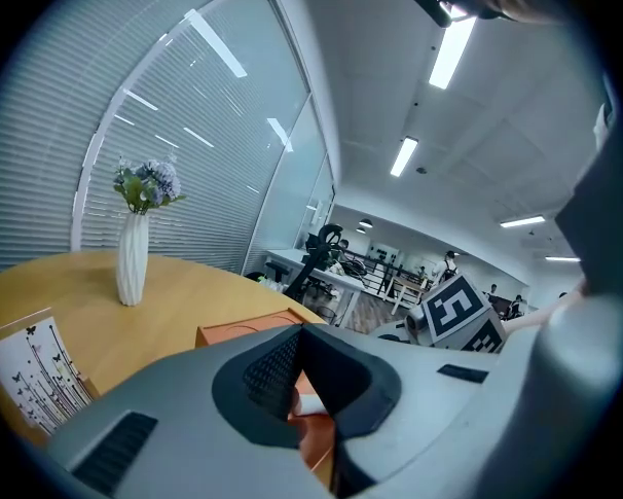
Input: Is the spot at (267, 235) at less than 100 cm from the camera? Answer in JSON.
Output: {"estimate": false}
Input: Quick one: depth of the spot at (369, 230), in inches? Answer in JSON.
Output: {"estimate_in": 178}
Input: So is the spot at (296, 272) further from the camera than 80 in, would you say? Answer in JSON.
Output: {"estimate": false}
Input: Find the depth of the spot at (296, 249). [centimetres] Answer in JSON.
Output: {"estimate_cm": 239}
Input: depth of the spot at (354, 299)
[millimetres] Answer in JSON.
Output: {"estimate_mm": 1403}
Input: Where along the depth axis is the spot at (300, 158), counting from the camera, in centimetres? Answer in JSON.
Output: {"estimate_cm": 158}
